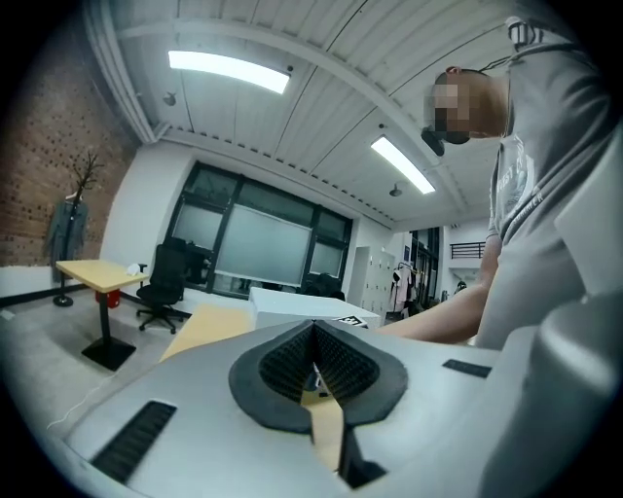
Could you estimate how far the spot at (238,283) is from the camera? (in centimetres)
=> 249.5 centimetres
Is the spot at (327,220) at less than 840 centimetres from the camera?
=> yes
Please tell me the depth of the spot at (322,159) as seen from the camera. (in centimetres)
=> 221.0 centimetres
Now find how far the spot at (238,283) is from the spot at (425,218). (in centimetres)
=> 431.2 centimetres
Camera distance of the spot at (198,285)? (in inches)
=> 82.9 inches
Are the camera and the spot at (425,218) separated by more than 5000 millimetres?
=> no
